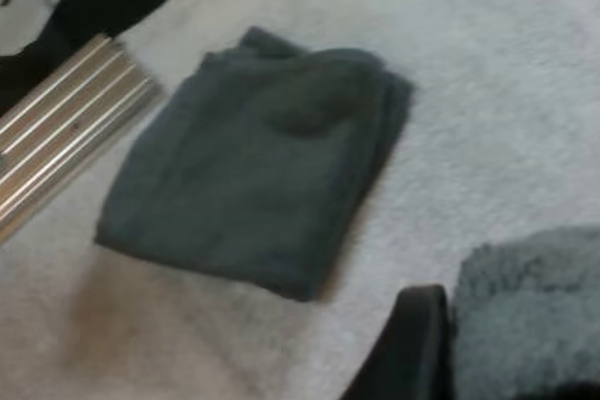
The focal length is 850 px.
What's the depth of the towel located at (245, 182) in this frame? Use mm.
472 millimeters
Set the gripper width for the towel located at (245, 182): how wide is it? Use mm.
132 millimeters
